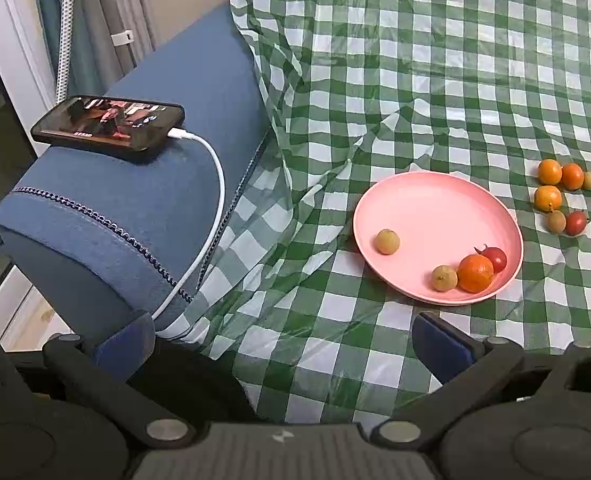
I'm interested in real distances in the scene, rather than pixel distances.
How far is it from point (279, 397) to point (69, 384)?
11.37 inches

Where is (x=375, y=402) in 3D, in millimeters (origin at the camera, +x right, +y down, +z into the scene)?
(71, 143, 322)

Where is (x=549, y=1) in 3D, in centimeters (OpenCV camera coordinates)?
(48.2, -43.6, 52.8)

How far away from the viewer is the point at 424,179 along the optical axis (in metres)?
0.476

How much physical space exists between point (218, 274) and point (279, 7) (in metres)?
0.475

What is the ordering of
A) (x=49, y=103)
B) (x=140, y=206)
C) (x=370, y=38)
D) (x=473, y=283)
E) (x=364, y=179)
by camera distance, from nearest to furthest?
(x=140, y=206) → (x=473, y=283) → (x=364, y=179) → (x=370, y=38) → (x=49, y=103)

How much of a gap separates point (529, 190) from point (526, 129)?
0.145 metres

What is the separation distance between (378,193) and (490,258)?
0.153 m

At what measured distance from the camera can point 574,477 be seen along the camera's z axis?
41 millimetres

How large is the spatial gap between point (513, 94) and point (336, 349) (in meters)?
0.551

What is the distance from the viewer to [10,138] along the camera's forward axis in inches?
42.83

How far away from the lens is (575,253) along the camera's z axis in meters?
0.397

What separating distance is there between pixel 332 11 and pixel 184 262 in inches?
20.47

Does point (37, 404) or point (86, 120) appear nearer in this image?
point (37, 404)

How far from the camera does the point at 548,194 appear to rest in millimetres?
439

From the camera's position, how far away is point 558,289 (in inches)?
14.45

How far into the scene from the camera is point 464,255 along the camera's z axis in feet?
1.346

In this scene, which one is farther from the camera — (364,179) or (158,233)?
(364,179)

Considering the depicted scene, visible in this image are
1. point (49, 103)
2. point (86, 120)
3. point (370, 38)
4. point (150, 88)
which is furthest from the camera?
point (49, 103)

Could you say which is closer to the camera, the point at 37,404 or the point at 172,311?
the point at 37,404

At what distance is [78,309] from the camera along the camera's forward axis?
312mm

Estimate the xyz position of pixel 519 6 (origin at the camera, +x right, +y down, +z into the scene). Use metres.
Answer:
(0.417, -0.421, 0.548)

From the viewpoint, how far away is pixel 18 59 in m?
0.779
